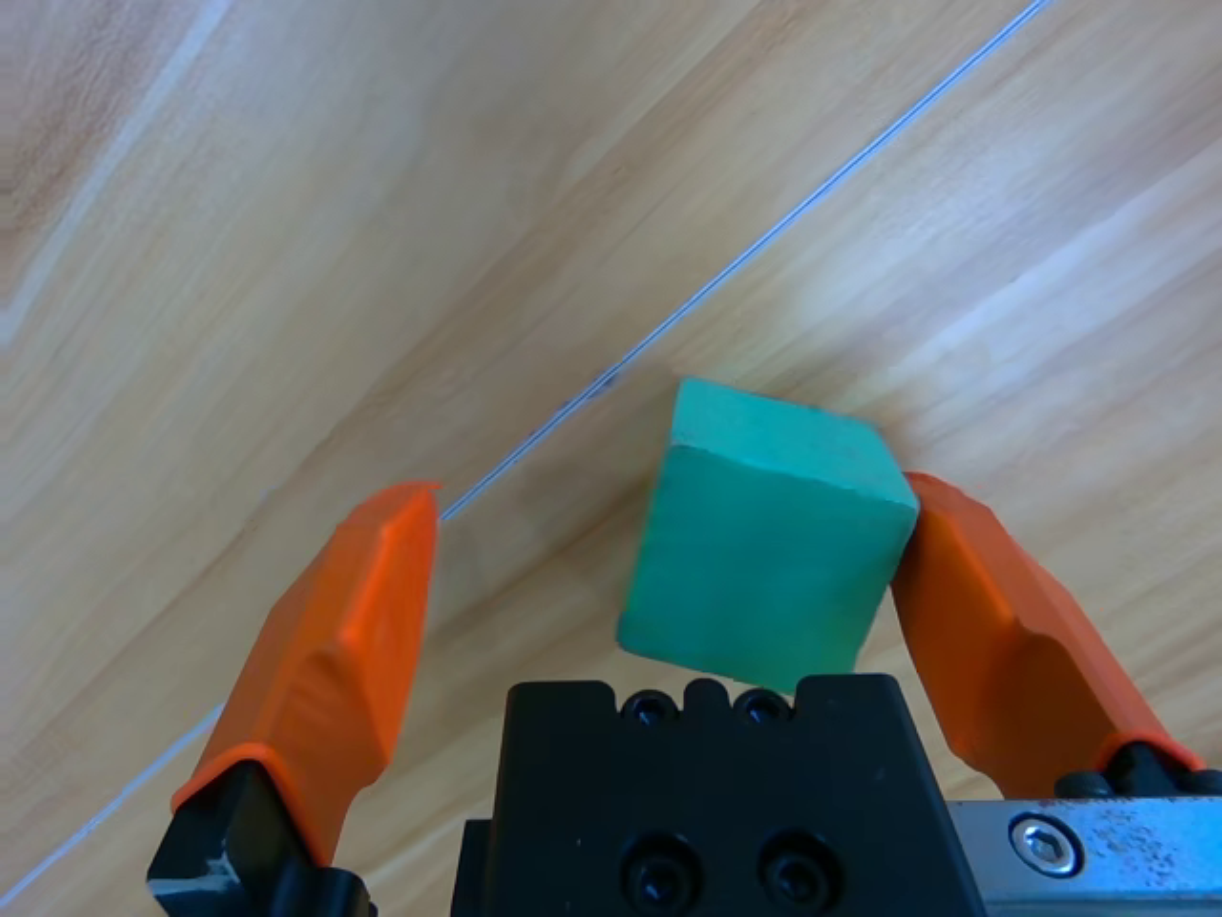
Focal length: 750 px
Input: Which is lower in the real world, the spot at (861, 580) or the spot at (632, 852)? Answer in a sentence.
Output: The spot at (861, 580) is lower.
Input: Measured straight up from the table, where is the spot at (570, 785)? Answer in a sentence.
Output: Its height is 9.7 centimetres.
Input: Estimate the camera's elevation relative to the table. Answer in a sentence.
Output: It's 15.0 centimetres up.
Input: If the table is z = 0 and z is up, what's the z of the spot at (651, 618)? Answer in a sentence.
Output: Its height is 4.5 centimetres.
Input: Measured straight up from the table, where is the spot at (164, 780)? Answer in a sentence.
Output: Its height is 0.0 centimetres.
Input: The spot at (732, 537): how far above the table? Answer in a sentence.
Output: It's 4.5 centimetres up.
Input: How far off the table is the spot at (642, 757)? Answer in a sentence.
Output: Its height is 9.3 centimetres.
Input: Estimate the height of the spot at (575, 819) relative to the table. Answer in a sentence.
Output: Its height is 10.1 centimetres.
